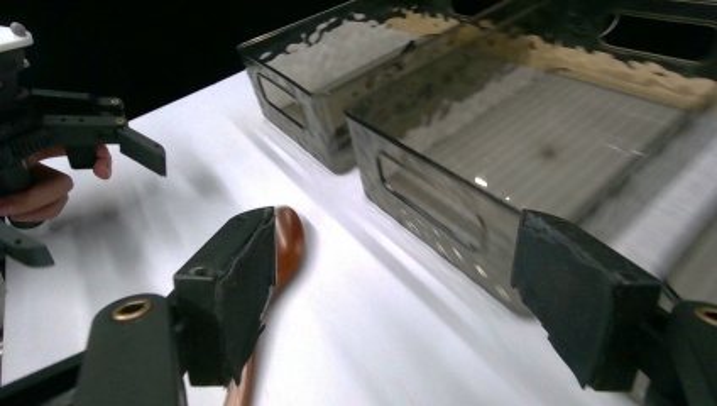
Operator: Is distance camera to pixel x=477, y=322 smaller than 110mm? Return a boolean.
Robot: false
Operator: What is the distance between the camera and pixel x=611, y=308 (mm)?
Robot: 65mm
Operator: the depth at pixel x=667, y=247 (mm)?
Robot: 211mm
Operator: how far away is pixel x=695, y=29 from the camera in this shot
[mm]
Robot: 274mm
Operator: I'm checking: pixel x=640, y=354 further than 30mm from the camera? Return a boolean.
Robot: true
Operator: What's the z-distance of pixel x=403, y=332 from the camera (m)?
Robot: 0.205m
